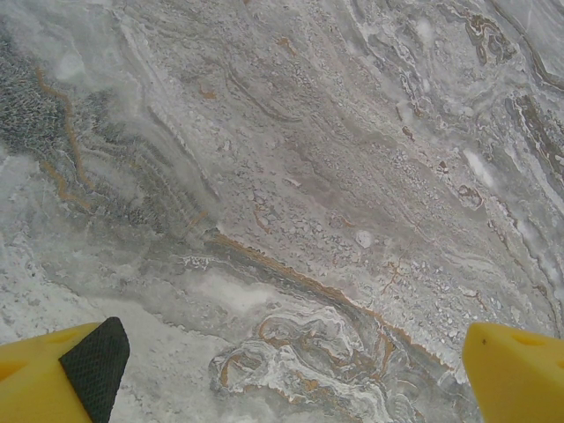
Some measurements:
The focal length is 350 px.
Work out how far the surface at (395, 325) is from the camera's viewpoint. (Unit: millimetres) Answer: 200
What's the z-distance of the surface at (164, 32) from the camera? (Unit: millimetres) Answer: 187
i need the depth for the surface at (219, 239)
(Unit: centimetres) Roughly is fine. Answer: 17
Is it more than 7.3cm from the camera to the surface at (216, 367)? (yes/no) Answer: Yes.
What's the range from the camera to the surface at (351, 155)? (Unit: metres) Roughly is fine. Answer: 0.21
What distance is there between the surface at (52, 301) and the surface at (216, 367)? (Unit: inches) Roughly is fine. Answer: 3
